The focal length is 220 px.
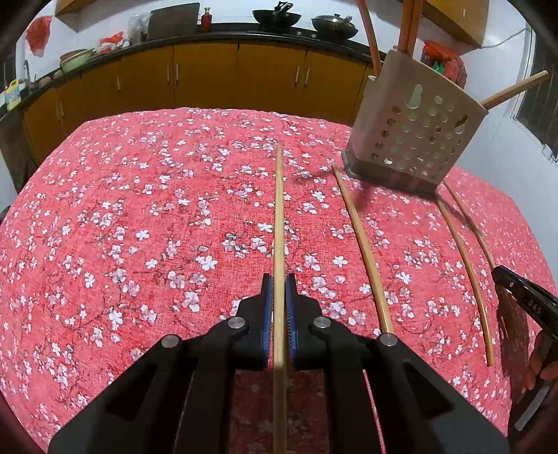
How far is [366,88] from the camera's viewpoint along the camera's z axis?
17.5 cm

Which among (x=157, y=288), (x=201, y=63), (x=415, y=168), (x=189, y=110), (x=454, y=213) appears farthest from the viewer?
(x=201, y=63)

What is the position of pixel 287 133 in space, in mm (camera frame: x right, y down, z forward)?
(11, -120, 261)

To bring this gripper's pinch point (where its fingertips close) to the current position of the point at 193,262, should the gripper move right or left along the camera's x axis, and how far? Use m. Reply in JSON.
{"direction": "left", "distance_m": 0.055}

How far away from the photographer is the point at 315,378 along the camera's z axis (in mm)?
97

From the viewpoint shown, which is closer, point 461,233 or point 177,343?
point 177,343

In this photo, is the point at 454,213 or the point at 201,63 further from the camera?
the point at 201,63

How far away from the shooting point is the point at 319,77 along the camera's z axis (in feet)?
3.38

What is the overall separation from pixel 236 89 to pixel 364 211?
4.022 feet

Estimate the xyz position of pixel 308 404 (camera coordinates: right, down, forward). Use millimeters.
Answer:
(16, 96, 86)

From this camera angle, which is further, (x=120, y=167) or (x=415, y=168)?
(x=415, y=168)

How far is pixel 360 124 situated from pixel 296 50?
1.12 meters

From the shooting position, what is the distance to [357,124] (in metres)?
0.21

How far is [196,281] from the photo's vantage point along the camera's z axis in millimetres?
124

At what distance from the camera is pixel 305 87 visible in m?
1.08

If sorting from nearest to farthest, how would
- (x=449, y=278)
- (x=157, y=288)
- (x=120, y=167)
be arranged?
(x=157, y=288), (x=449, y=278), (x=120, y=167)

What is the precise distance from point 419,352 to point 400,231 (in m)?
0.11

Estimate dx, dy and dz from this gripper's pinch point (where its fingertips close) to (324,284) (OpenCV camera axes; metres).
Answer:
(0.031, 0.003, 0.006)

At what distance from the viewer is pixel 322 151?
24.5 centimetres

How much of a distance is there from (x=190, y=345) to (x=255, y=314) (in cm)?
2.9

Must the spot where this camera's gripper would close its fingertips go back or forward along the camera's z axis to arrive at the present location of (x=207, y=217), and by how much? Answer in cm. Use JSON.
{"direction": "forward", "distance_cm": 2.6}

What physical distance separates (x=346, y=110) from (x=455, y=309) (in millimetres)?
1384

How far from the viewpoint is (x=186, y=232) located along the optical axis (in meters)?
0.14

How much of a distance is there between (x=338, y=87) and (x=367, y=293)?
133.7 cm

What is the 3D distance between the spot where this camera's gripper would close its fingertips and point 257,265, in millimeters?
18

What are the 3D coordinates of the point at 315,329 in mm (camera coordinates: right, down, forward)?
(14, 38, 72)

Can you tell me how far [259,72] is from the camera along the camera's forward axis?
3.262 feet
